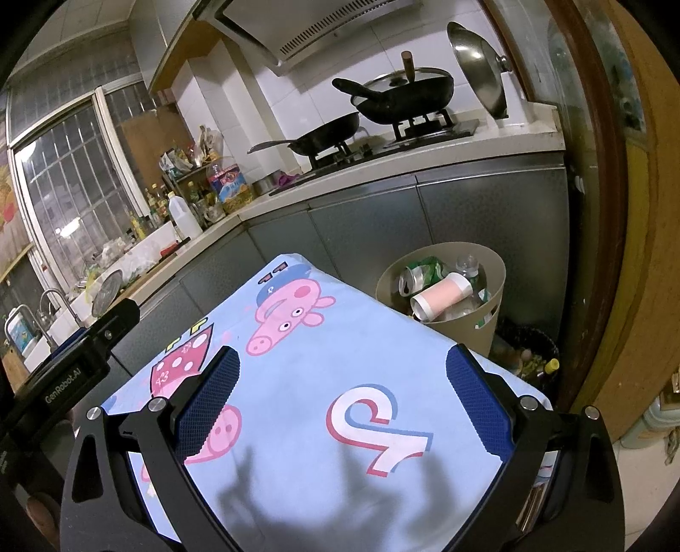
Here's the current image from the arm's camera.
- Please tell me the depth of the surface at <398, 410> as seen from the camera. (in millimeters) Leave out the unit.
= 227
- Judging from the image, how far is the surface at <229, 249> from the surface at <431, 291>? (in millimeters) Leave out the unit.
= 876
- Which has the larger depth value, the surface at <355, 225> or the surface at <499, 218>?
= surface at <355, 225>
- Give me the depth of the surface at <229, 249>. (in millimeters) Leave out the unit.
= 1010
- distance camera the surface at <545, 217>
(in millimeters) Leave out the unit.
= 445
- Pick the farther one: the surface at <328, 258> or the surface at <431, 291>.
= surface at <328, 258>
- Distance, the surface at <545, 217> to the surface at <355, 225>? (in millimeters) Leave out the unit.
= 522
